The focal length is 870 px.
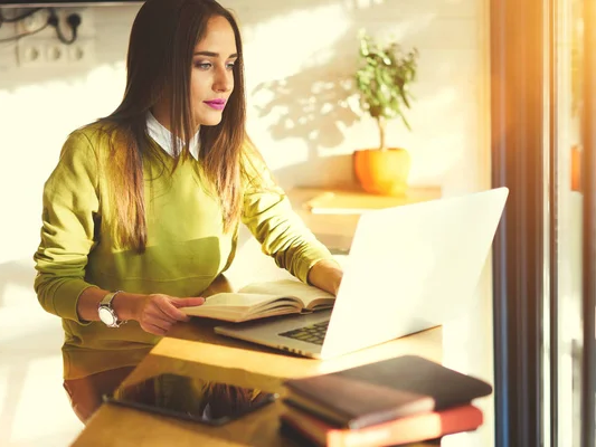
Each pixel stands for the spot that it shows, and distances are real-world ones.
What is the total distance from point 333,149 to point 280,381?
5.86 feet

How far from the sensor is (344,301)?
1123 mm

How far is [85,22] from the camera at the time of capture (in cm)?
287

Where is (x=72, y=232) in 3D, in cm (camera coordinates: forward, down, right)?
(164, 2, -42)

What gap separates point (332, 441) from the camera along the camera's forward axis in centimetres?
86

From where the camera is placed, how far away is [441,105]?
2771 millimetres

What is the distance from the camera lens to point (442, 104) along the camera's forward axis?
2771 mm

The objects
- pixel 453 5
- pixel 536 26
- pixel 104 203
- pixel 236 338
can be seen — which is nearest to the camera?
pixel 236 338

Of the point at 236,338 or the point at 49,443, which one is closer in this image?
the point at 236,338

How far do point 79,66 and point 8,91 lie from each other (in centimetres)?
27

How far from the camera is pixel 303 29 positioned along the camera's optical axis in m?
2.79

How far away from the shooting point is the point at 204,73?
1.81 meters

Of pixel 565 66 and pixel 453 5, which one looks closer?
pixel 565 66

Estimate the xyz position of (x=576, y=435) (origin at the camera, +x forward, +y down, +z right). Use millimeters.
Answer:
(1575, 386, 508)

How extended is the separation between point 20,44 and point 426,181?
56.2 inches

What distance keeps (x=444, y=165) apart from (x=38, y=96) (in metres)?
1.38

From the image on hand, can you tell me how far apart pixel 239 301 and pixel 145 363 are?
233mm

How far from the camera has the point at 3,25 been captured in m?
2.91

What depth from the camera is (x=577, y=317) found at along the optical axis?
154cm

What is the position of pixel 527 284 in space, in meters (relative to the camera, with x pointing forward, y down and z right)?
(2.11, 0.15, 0.56)

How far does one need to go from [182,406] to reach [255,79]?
1.93m

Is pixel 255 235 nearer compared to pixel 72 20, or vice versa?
pixel 255 235

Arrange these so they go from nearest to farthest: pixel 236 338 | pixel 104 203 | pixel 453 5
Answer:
pixel 236 338
pixel 104 203
pixel 453 5
